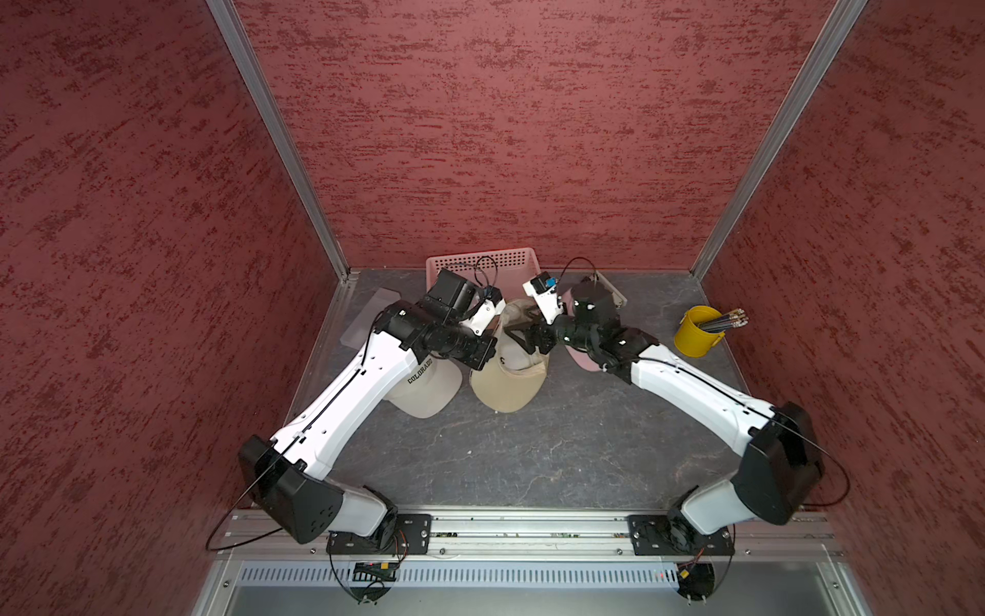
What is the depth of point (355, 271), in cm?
125.2
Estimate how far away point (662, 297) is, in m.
1.18
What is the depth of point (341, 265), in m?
1.23
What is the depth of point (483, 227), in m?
1.14
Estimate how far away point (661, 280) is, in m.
1.23
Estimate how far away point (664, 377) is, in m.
0.54
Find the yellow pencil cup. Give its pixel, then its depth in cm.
(694, 341), 97.4 cm
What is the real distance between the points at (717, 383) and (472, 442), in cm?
56.7
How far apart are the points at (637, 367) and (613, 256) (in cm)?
73.5
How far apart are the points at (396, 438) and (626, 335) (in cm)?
59.3
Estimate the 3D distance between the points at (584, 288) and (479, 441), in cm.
47.1
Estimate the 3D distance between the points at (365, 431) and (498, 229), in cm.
67.2
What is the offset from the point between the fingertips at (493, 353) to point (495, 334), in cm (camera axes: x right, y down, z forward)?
0.5, -3.9, -1.4
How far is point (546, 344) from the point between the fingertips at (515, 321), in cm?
10.7
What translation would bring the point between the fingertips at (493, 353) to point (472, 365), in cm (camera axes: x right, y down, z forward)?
-3.4, 0.6, -10.2
